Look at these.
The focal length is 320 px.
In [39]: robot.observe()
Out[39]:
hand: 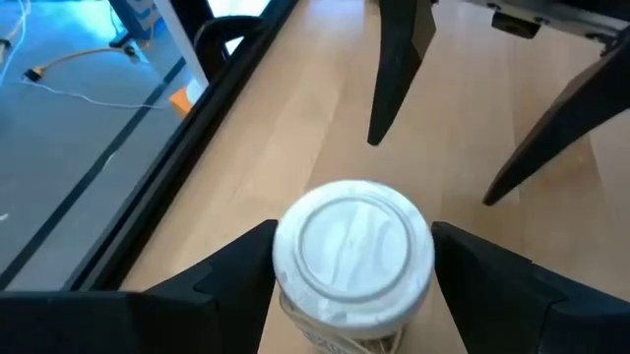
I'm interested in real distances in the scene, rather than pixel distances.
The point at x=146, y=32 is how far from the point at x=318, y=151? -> 265.5 centimetres
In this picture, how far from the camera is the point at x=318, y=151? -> 25.2 centimetres
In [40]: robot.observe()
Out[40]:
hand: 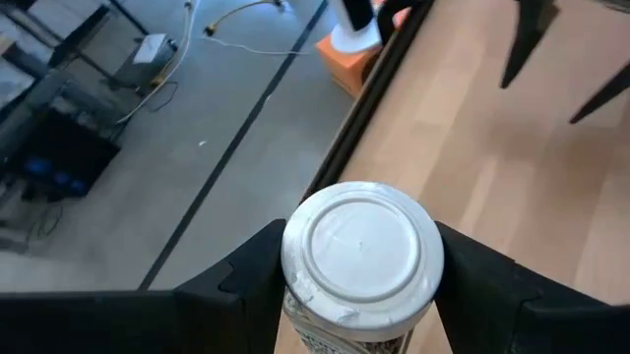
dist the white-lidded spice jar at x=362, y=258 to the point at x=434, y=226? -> 2.4 centimetres
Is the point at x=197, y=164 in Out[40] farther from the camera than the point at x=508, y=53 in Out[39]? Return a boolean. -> True
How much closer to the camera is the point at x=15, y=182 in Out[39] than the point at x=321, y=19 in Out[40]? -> 53.5 centimetres
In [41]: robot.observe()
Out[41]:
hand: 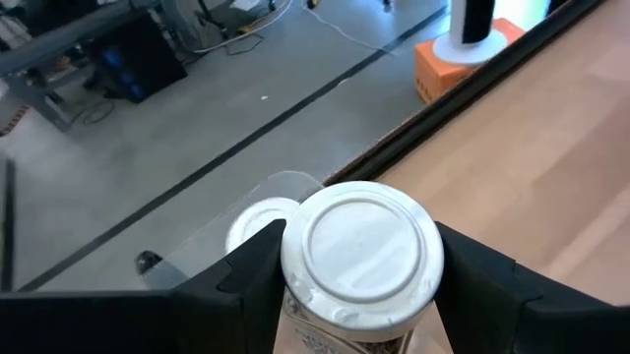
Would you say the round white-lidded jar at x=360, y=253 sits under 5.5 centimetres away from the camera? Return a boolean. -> False
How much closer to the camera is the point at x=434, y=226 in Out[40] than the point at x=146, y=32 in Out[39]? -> 223.6 centimetres
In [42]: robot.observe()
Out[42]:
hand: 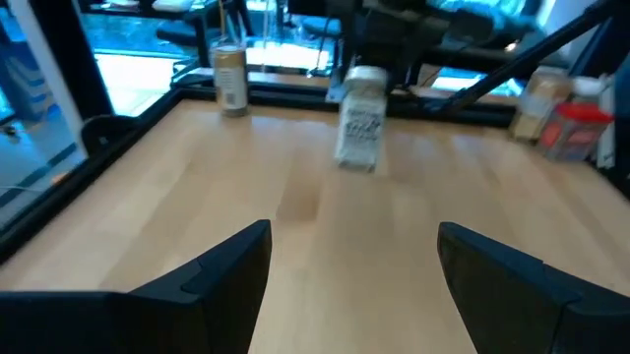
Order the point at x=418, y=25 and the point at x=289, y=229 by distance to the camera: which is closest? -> The point at x=418, y=25
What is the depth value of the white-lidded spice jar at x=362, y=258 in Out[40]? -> 8.6 centimetres
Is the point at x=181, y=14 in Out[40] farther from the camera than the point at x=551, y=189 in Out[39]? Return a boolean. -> True
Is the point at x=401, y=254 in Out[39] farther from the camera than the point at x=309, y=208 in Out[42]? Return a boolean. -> False
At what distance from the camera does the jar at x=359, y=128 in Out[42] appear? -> 31.3 centimetres
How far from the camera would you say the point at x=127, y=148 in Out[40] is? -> 240.0 centimetres
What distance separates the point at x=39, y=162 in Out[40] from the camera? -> 207.8 centimetres
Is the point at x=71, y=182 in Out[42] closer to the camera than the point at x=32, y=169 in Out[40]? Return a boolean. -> True
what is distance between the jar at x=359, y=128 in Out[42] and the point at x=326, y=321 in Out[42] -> 18.0 centimetres
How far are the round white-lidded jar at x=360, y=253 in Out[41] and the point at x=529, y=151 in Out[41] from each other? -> 27.1 centimetres
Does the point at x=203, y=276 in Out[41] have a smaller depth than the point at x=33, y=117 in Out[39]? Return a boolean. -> True
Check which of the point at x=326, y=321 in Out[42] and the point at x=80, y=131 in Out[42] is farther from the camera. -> The point at x=80, y=131 in Out[42]
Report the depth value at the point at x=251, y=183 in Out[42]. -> 42.0 centimetres
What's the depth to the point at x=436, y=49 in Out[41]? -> 142.5 centimetres
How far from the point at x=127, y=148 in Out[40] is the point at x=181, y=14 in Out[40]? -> 165.4 centimetres
